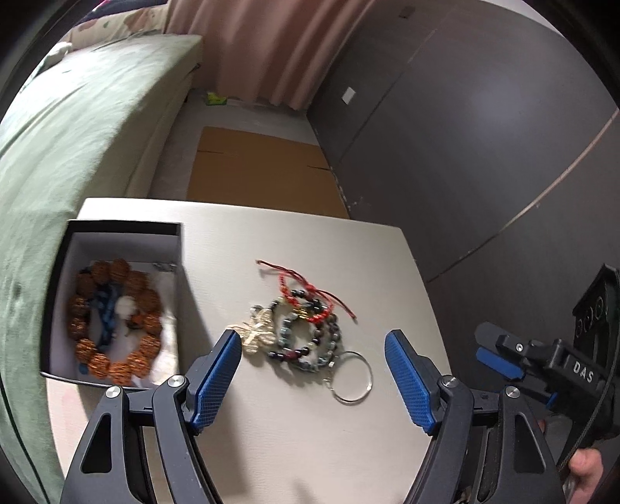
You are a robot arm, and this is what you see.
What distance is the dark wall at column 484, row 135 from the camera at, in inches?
I'd estimate 17.9 inches.
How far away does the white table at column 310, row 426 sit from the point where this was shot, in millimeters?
Looks like 170 millimeters.
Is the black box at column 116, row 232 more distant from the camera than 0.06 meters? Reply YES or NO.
YES.
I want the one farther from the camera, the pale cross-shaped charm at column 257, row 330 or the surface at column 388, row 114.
The surface at column 388, row 114, by depth.
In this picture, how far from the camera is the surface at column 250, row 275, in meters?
Roughly 0.219 meters.
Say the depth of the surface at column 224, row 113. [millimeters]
I'd say 1099 millimeters.
